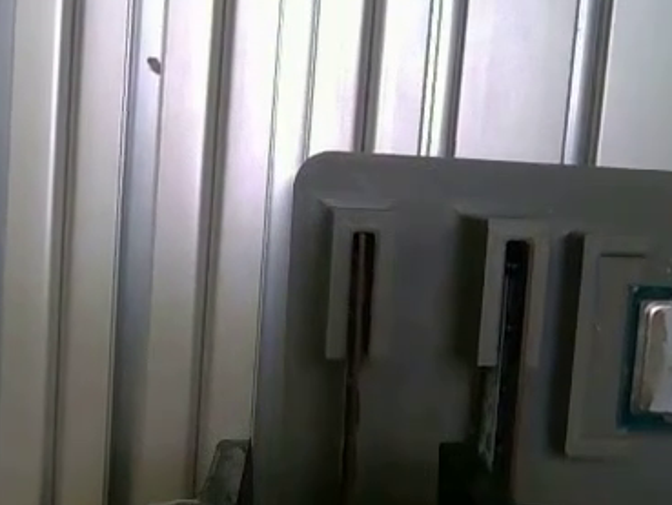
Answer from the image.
the camera and the ram @ (350, 403) more than 10 centimeters apart? True or false?
true
the camera and the point at (197, 192) more than 45 centimeters apart? True or false?
false
the camera and the point at (161, 442) more than 30 centimeters apart? True or false?
false
the camera and the point at (671, 454) more than 40 centimeters apart? True or false?
false
the camera and the point at (279, 228) more than 40 centimeters apart? True or false?
false
the camera and the point at (437, 146) more than 14 centimeters apart? True or false?
true
Between the ram @ (350, 403) and the point at (161, 442), what's the distance?
5.5 centimeters
Depth of the point at (119, 6) from the viewer?
18.7 centimeters
